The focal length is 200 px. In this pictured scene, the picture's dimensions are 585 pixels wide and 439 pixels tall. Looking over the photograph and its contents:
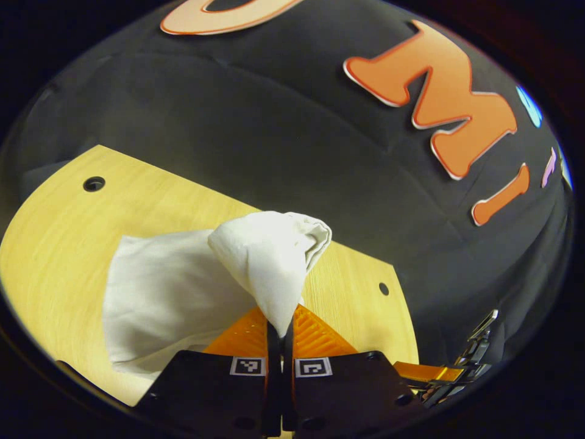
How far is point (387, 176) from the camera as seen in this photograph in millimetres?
396

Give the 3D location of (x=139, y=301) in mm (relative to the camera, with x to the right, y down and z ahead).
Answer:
(-194, 118, 170)

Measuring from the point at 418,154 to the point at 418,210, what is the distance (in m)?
0.203

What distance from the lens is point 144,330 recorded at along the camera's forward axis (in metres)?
0.148

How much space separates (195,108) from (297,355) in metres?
0.424

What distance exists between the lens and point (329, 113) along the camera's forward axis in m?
0.293

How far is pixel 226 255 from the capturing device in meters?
0.116

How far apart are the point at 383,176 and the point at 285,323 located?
1.334 feet

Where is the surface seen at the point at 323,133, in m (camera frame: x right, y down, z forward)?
(0.060, -0.182, 0.328)

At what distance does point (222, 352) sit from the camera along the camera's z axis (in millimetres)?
69

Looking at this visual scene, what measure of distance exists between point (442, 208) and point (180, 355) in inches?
25.91

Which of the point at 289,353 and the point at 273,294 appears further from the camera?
the point at 273,294

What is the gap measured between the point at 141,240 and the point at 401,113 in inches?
20.73

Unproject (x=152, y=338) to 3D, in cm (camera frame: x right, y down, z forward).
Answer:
(-16.9, 16.5, 14.7)

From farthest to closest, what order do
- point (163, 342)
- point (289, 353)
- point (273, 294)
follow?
point (163, 342) → point (273, 294) → point (289, 353)

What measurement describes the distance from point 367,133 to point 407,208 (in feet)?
0.894

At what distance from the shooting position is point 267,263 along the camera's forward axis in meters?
0.110

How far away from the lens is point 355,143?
0.340m

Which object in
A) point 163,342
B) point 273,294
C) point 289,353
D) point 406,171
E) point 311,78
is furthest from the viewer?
point 406,171

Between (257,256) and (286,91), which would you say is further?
(286,91)

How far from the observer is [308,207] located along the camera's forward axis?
19.02 inches

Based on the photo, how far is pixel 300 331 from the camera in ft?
0.313

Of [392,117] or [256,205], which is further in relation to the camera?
[256,205]
